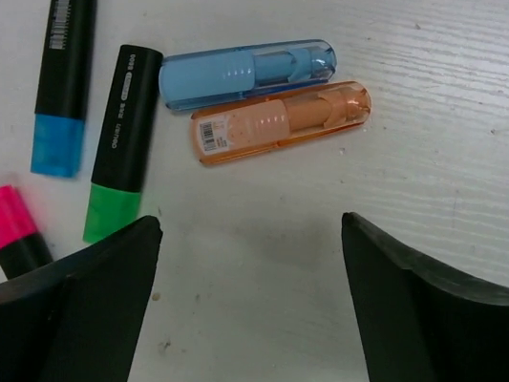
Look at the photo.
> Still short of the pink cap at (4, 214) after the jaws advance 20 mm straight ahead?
yes
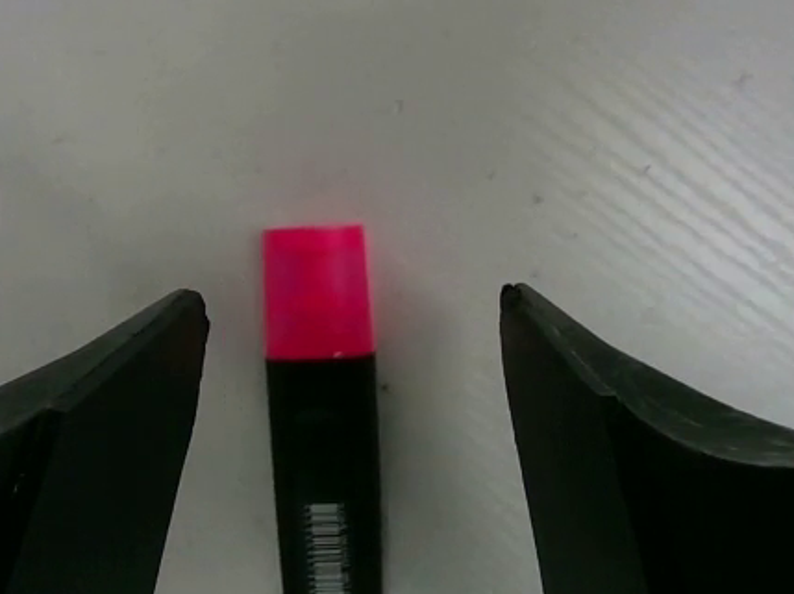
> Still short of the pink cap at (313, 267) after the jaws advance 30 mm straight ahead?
no
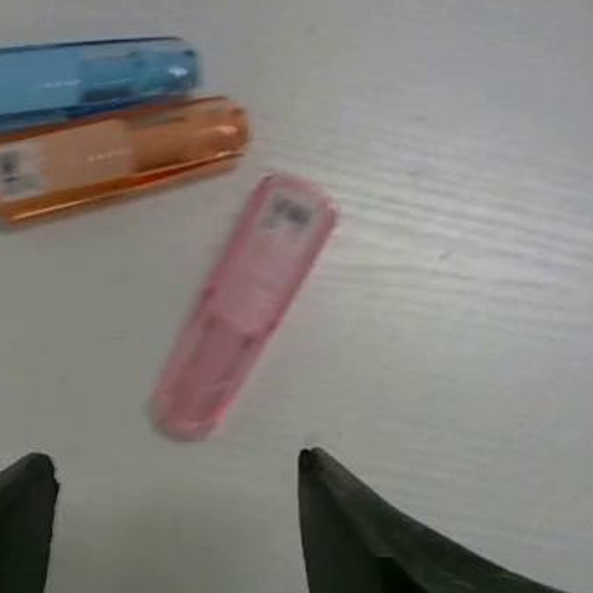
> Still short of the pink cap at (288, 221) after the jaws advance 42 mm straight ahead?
yes
